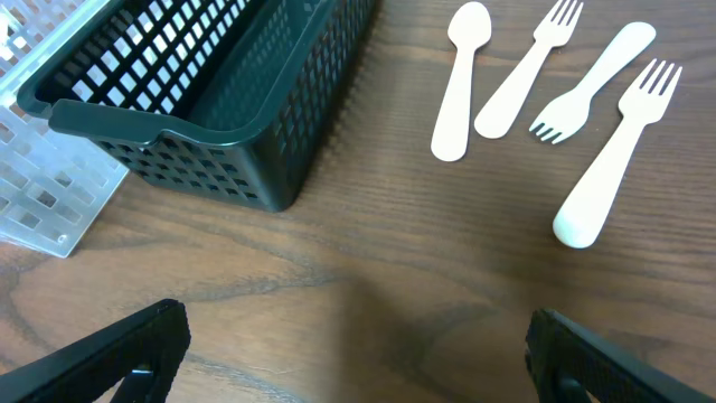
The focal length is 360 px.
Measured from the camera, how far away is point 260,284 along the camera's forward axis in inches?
7.86

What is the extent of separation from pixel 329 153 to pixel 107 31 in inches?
5.62

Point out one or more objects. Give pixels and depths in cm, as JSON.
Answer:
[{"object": "black basket", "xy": [168, 123], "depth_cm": 14.2}]

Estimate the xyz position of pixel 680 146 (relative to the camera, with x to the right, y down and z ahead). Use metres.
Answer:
(0.204, -0.034, 0.225)

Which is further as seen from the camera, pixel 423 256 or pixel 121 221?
pixel 121 221

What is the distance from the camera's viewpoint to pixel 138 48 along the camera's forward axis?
221 millimetres

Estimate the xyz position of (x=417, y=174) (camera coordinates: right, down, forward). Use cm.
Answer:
(4.0, -1.6, 22.9)

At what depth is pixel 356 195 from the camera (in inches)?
8.86

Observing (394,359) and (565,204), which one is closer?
(394,359)

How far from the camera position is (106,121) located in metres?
0.146

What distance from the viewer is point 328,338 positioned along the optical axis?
182 mm

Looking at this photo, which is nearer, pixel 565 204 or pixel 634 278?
pixel 634 278

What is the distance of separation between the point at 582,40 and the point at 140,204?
346 mm

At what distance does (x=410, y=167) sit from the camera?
0.233m

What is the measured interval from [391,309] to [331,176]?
0.302 feet

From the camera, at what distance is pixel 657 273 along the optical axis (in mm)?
186

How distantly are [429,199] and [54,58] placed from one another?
0.210 m

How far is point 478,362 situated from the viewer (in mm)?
171
